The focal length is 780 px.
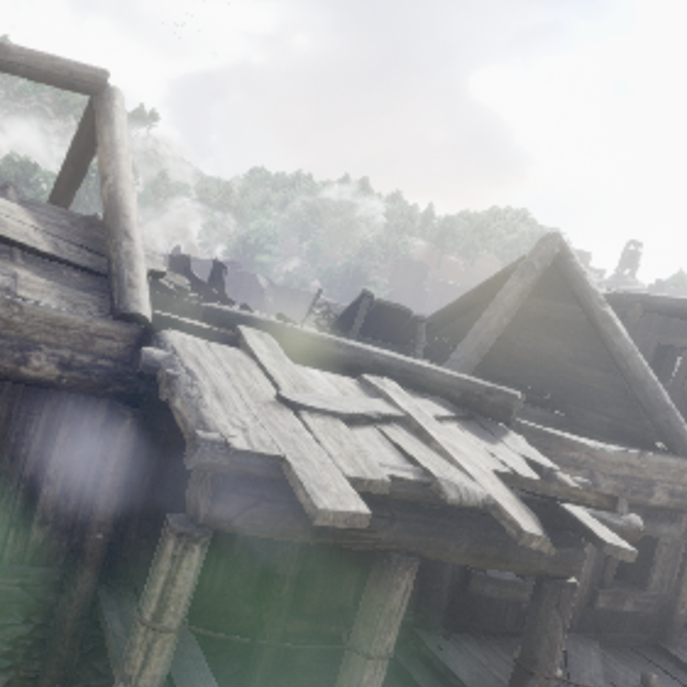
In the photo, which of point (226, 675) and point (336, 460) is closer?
point (336, 460)

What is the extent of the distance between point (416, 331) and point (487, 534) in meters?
7.53

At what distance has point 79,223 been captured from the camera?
9622mm

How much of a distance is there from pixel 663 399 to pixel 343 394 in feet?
22.8

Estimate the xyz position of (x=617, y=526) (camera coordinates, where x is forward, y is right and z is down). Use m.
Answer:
(8.88, 2.82, 1.98)

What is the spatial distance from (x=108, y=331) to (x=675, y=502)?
30.1 feet

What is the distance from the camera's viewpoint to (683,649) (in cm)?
1388

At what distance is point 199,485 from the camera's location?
268 inches

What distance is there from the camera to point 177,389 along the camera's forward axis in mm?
7348

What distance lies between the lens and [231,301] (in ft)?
51.8

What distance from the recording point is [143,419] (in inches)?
331

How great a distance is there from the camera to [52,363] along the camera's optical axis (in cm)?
778

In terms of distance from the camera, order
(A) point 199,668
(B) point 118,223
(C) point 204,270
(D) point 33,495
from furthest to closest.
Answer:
1. (C) point 204,270
2. (B) point 118,223
3. (D) point 33,495
4. (A) point 199,668

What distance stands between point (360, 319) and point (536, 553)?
24.5ft

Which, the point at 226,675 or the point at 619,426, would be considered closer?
the point at 226,675

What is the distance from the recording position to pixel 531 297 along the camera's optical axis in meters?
16.9

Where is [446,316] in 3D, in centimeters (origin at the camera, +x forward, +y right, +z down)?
(1864, 218, -56)

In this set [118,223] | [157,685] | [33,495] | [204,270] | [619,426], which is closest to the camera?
[157,685]

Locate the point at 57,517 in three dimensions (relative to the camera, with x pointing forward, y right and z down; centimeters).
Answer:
(819, -319, 194)

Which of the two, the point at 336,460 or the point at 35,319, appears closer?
the point at 336,460

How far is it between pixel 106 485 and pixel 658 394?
939cm

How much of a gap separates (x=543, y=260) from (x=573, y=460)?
203 inches

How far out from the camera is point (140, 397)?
8311 mm
